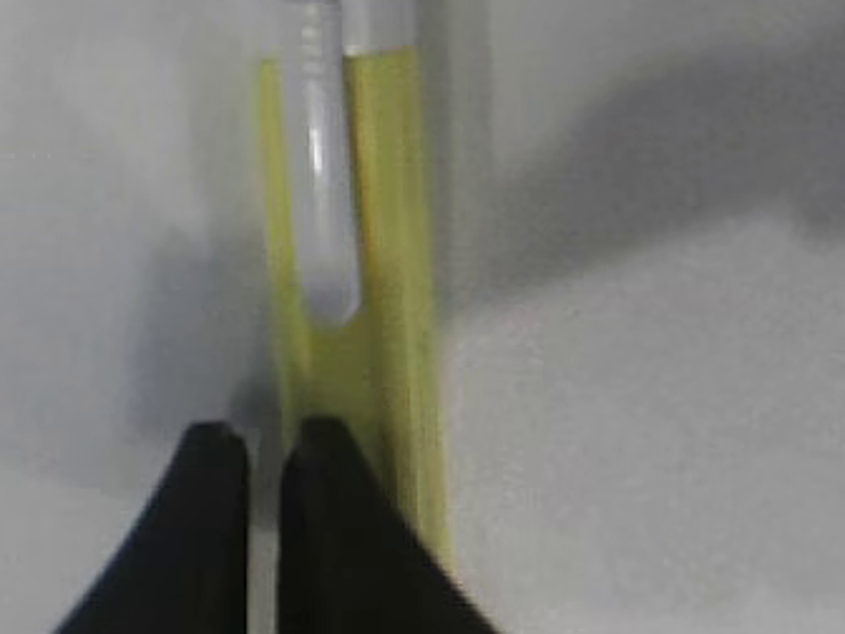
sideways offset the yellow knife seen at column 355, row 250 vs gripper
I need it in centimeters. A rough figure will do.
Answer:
About 1 centimeter right.
